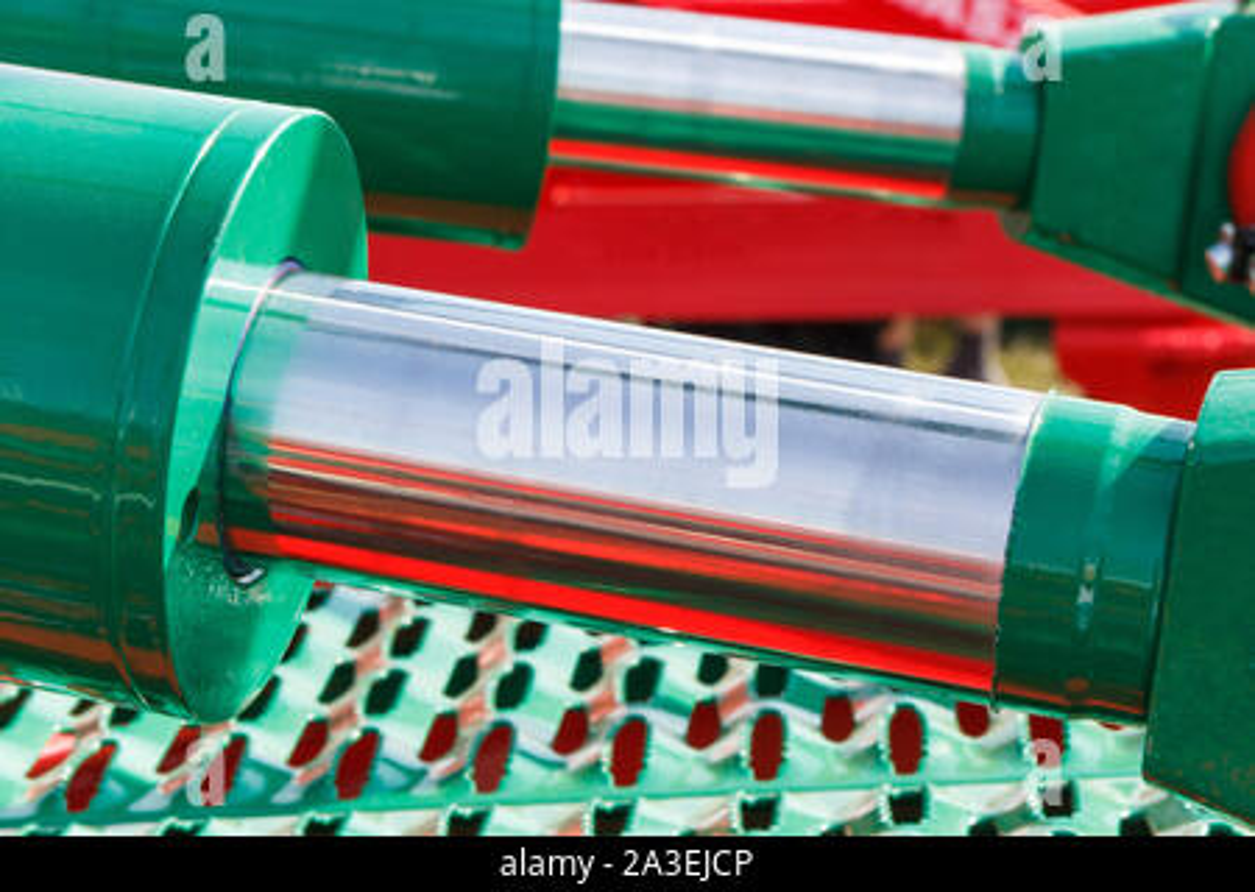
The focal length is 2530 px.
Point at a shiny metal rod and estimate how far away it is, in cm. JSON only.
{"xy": [628, 475], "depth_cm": 50.8}
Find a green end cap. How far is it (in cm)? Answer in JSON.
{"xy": [1089, 558], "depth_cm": 49.4}
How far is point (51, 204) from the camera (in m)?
0.51
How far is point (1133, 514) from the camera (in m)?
0.49
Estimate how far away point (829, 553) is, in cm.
50.1
